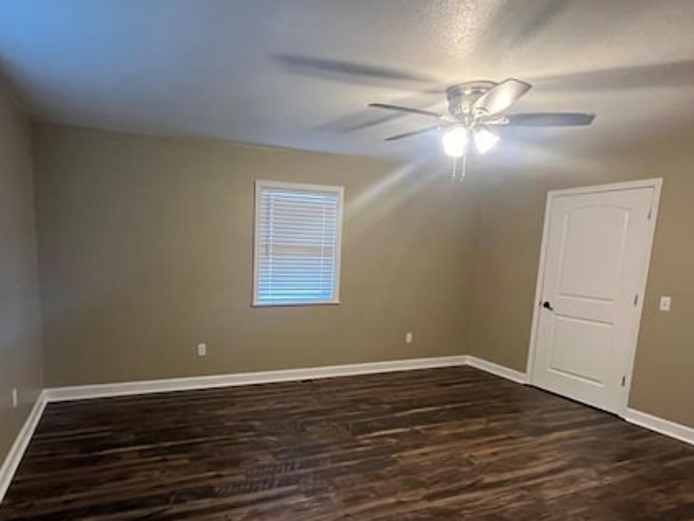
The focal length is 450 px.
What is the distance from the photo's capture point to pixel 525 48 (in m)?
2.39

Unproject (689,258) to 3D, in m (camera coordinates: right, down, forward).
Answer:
(2.62, 0.03, 3.97)

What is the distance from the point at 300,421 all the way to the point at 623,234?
10.7ft

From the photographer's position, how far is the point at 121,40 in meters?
2.19

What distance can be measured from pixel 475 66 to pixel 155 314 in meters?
3.19

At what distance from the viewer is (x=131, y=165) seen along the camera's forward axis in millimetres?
3876

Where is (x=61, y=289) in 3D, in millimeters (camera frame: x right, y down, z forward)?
(-2496, 252, 3615)

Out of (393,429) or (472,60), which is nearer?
(472,60)

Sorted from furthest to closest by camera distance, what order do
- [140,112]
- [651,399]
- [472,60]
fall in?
[651,399]
[140,112]
[472,60]

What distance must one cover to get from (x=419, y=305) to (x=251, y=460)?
3158 mm

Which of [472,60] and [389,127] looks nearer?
[472,60]

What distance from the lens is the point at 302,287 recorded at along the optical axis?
478cm

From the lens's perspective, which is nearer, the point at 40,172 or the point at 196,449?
the point at 196,449

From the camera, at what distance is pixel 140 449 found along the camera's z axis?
284 centimetres

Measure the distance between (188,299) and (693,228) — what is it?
421cm

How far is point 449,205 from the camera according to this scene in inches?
222

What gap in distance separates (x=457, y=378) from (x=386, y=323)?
1.00 meters

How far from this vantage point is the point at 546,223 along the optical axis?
5.06m

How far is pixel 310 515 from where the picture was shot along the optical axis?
2319 millimetres

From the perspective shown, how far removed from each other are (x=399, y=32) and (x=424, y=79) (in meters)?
0.61

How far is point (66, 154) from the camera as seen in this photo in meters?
3.63

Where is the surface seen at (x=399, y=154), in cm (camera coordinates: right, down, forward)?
(49, -105, 494)

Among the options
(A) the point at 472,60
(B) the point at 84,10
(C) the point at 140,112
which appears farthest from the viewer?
(C) the point at 140,112
